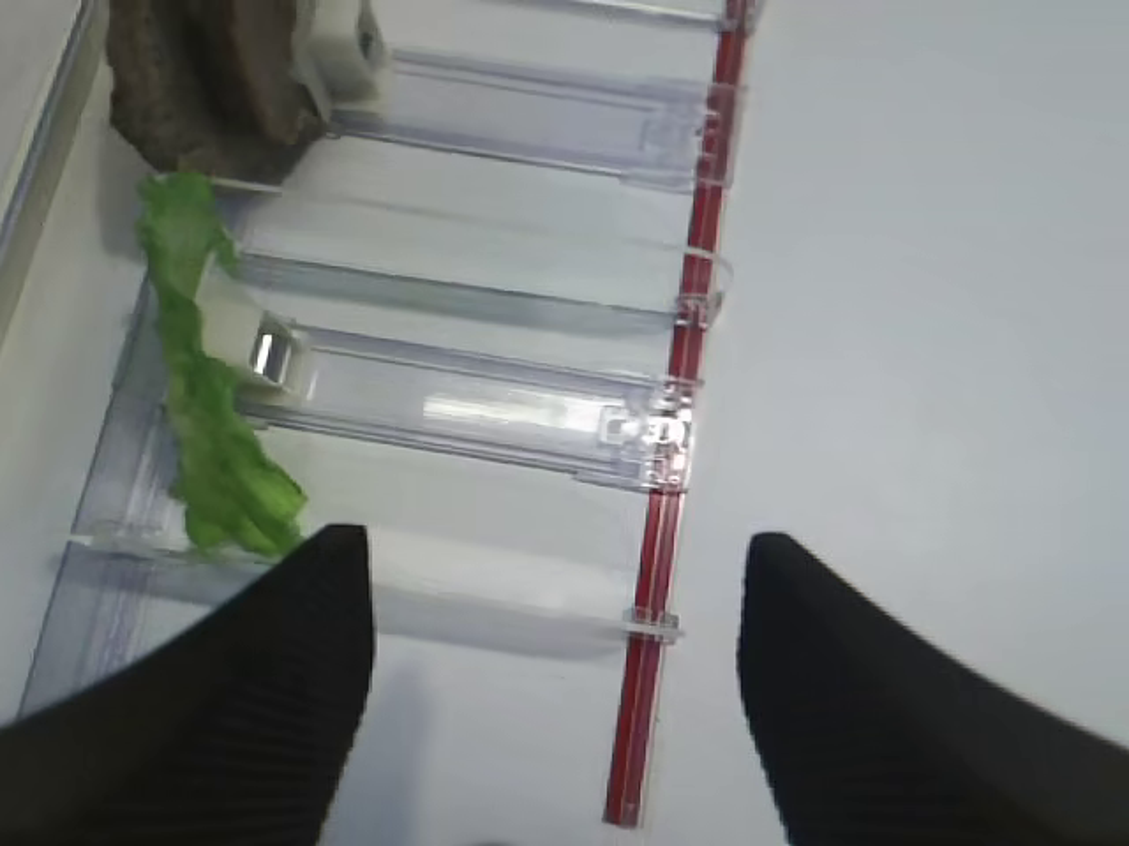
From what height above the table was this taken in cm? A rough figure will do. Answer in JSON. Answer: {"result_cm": 28}
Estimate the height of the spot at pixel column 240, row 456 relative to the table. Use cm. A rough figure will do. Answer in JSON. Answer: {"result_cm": 8}
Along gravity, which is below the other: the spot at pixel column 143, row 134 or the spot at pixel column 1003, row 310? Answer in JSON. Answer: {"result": "spot at pixel column 1003, row 310"}
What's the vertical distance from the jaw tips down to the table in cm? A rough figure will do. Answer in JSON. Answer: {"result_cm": 16}
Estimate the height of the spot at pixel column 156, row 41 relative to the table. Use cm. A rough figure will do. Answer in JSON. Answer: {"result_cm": 8}
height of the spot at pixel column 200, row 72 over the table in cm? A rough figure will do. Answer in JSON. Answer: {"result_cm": 7}
